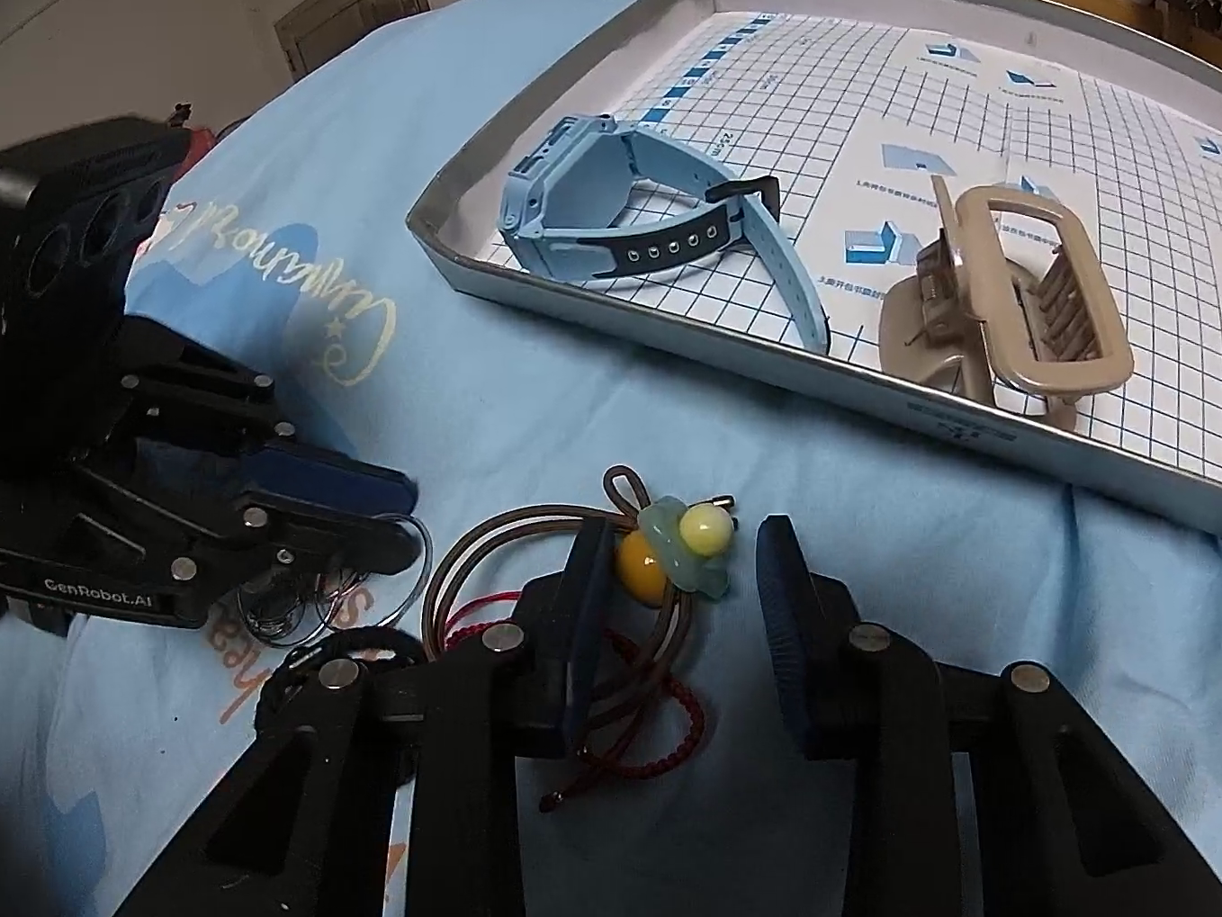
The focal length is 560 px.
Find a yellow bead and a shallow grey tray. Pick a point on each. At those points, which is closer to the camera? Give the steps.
Yellow bead: pixel (707, 529), depth ≈ 10.6 cm
Shallow grey tray: pixel (452, 220), depth ≈ 18.7 cm
Depths: 10.6 < 18.7
Closer: yellow bead
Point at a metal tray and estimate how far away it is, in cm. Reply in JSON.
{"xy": [1067, 54], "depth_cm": 19.3}
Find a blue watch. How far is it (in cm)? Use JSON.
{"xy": [567, 192], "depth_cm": 15.6}
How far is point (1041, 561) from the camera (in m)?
0.095
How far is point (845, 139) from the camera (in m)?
0.182
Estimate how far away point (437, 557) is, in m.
0.132
